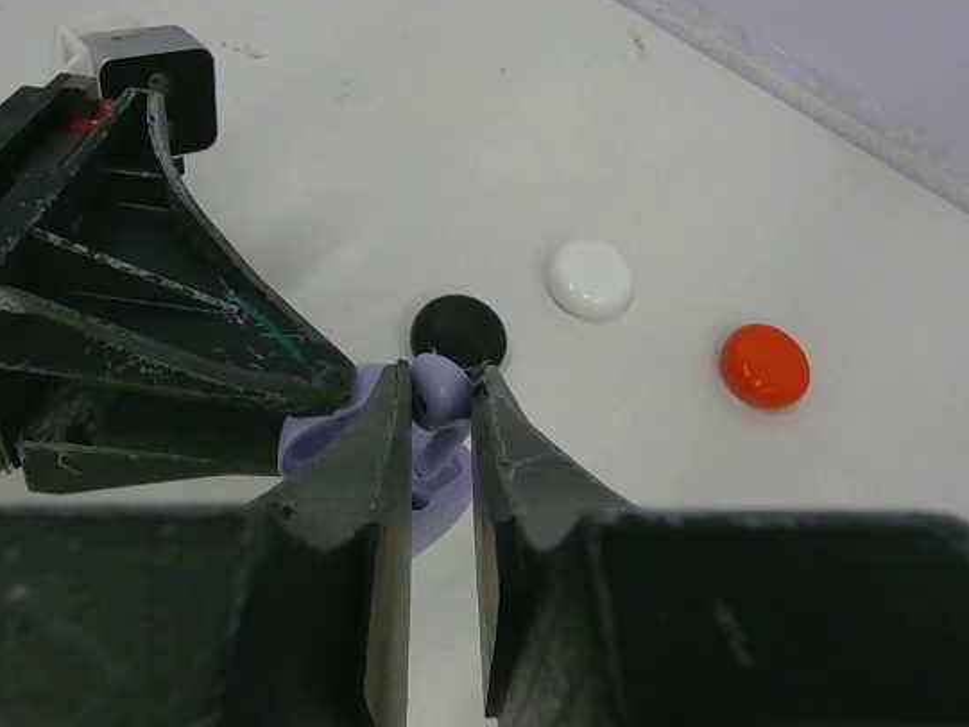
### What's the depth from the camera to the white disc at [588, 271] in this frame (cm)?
39 centimeters

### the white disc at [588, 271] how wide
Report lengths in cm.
5 centimeters

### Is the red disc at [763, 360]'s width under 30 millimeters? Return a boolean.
false

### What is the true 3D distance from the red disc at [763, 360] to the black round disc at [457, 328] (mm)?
170 millimeters

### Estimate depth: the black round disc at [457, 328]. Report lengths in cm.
35 centimeters

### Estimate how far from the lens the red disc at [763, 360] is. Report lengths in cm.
38 centimeters

